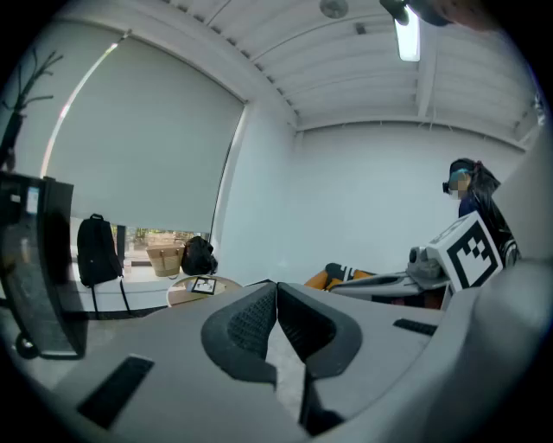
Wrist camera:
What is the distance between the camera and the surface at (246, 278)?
Estimated at 1.71 meters.

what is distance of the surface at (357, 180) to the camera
The depth is 1.61 meters.

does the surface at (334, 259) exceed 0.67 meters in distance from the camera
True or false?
true

